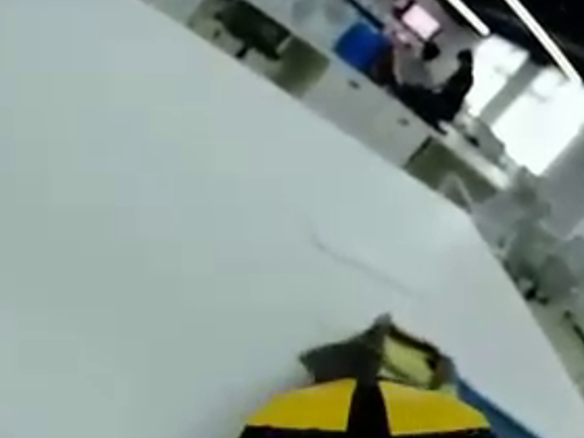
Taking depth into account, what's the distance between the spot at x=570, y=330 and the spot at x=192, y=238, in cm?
Approx. 489.5 centimetres.
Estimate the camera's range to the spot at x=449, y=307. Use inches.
Approx. 28.9 inches.
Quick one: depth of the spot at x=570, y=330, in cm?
Approx. 404.5 centimetres.
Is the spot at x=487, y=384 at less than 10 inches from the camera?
No.
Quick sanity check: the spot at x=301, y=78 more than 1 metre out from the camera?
Yes.
